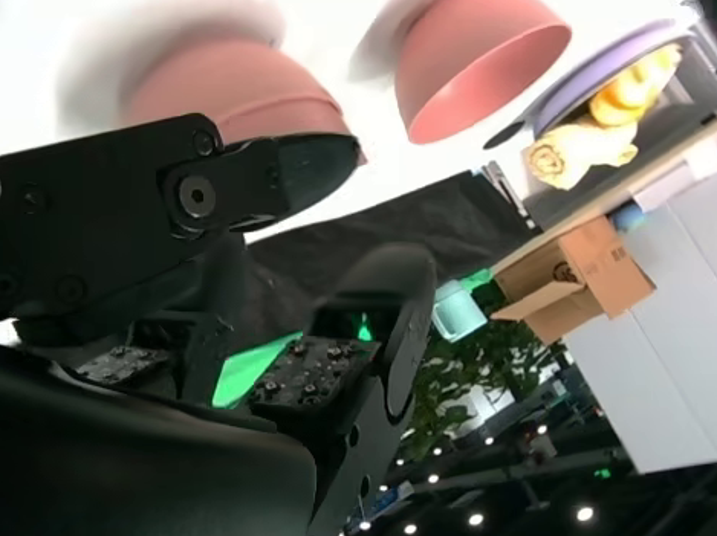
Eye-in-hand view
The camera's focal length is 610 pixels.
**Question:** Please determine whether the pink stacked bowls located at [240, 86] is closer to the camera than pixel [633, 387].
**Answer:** yes

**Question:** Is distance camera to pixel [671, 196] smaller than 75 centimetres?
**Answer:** no

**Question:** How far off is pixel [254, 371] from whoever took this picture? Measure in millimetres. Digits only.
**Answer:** 862

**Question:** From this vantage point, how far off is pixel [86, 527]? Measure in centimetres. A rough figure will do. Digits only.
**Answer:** 6

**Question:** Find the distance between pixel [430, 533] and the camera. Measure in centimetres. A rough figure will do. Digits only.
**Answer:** 525

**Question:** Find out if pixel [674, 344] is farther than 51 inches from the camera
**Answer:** yes

